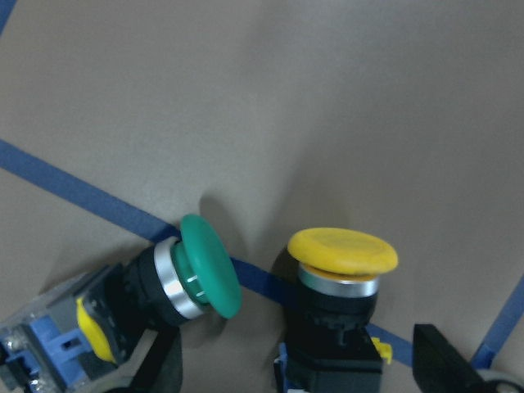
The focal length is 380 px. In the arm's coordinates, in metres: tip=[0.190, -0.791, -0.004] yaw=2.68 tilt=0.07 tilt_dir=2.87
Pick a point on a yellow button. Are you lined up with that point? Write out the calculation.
Yellow button: at (333, 250)
Spot straight below the gripper: (293, 334)
Error right in the image: about 0.013 m
Error up in the image: about 0.040 m
Image right, in the arm's axes = (cos(yaw), sin(yaw)) = (cos(2.68), sin(2.68)) = (-0.895, 0.445)
Image up, in the arm's axes = (-sin(yaw), cos(yaw)) = (-0.445, -0.895)
Move = error right * image right + error up * image up = 0.013 * (-0.895, 0.445) + 0.040 * (-0.445, -0.895) = (-0.029, -0.030) m
New position = tip + move = (0.190, -0.791) + (-0.029, -0.030) = (0.161, -0.821) m
Length of the move = sqrt((-0.029)^2 + (-0.030)^2) = 0.042 m
Lined up (within 0.02 m)? 0.042 >= 0.02, so no
